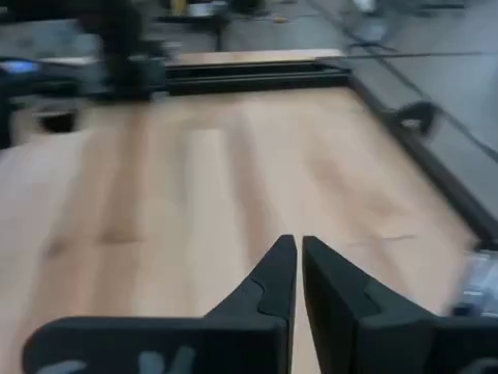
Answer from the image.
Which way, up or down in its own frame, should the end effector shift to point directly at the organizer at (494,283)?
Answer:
Move down.
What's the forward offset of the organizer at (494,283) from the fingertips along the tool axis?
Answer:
0.039 metres ahead.
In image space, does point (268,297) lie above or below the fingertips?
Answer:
In the picture, point (268,297) is below the fingertips.
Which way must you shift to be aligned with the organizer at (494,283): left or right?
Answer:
My answer: right.
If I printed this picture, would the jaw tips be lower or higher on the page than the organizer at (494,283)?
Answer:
In the picture, the jaw tips appear higher than the organizer at (494,283).
